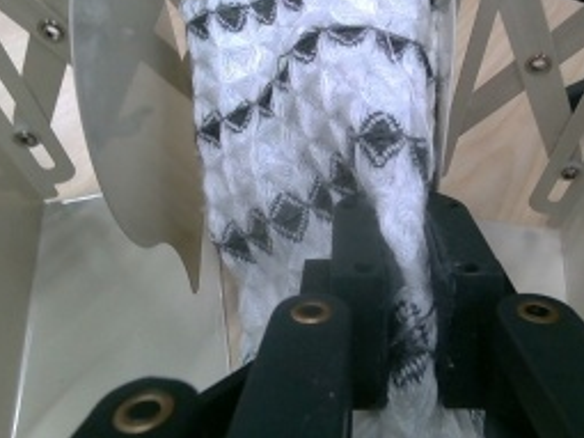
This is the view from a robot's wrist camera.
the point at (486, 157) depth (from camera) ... 28 cm
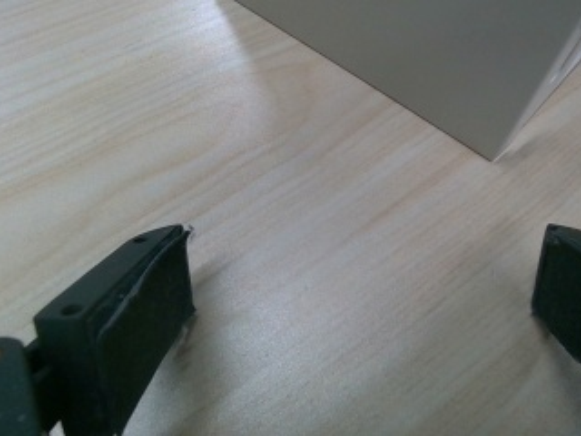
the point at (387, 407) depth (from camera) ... 9 cm
